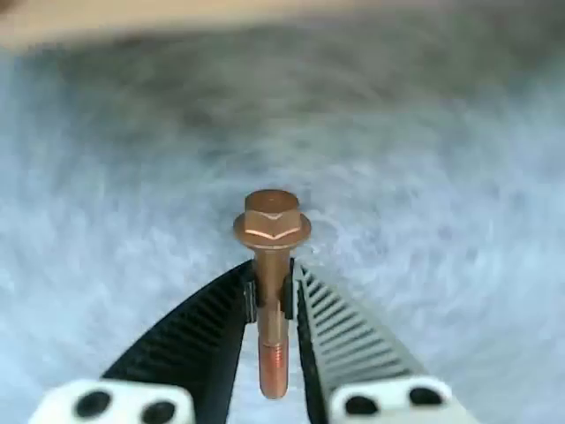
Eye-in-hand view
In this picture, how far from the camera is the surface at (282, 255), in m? roughly 0.114 meters
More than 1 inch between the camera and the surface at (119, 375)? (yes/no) yes
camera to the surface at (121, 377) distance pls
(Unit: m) roughly 0.079 meters
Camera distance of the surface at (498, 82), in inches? roughly 3.7 inches
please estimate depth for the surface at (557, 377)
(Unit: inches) roughly 6.3 inches
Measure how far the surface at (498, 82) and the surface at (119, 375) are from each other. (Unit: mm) roughly 106 millimeters
